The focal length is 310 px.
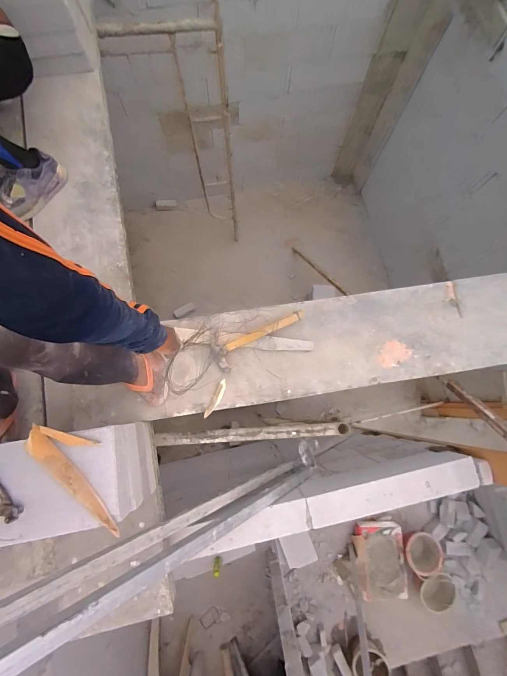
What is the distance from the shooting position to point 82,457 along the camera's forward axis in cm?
66.9

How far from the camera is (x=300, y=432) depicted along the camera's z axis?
104.1 centimetres

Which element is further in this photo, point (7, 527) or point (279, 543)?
point (279, 543)

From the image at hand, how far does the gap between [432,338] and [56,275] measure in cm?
109.1

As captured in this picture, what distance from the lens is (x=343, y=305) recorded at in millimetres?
1054

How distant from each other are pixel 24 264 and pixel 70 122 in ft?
4.50

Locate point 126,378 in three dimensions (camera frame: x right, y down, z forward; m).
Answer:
(-0.350, 0.112, 0.862)

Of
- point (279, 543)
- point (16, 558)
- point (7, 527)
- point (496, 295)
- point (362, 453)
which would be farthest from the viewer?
point (279, 543)

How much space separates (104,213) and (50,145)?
366 millimetres

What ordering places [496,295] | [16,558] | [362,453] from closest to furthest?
[16,558] < [496,295] < [362,453]

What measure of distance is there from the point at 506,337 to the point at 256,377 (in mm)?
851

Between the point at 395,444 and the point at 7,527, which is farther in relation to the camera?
the point at 395,444

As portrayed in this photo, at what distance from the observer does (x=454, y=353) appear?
1041 millimetres

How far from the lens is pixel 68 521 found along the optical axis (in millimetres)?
648

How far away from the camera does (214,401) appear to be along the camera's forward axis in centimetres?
94.6

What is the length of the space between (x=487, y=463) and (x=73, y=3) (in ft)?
7.68

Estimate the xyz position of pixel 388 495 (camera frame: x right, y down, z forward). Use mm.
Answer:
(475, 554, 1099)

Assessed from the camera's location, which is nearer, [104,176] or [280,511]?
[280,511]

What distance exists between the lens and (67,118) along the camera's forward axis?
1238 millimetres

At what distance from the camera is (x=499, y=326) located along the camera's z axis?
105.2 centimetres

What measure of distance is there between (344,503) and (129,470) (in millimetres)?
745

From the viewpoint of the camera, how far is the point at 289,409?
2.83 m

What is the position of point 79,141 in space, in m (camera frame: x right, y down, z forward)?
(-0.689, -0.776, 1.235)
